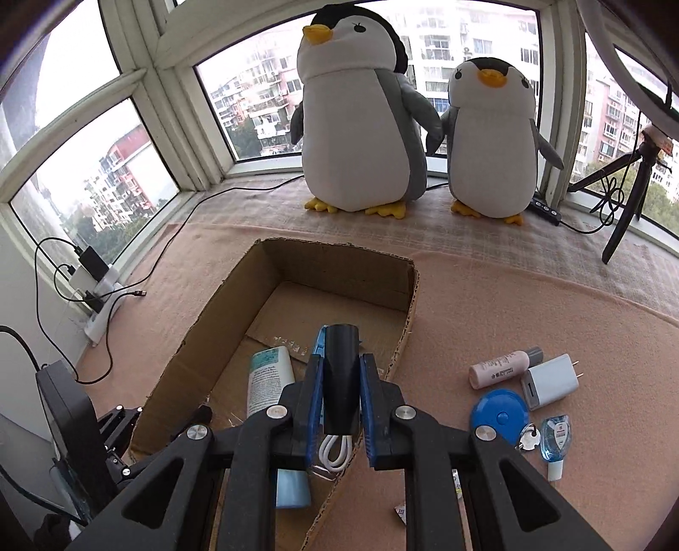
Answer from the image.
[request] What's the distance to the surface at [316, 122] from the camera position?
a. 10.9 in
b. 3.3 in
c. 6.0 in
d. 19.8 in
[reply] a. 10.9 in
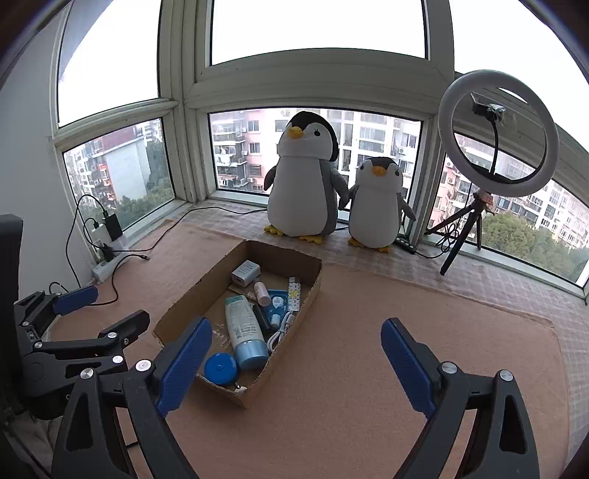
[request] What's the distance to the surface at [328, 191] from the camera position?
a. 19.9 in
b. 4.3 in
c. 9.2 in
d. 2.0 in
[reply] a. 19.9 in
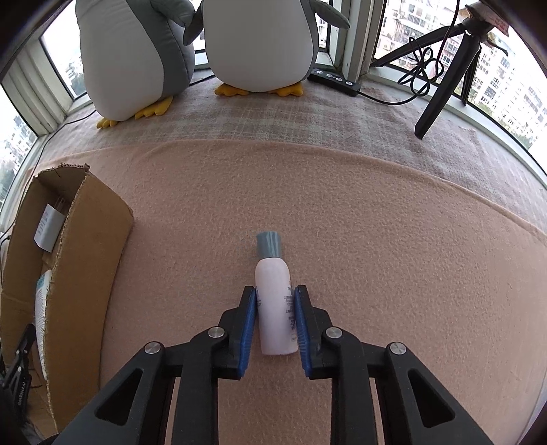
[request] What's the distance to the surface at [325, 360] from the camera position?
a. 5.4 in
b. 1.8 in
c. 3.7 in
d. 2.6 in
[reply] d. 2.6 in
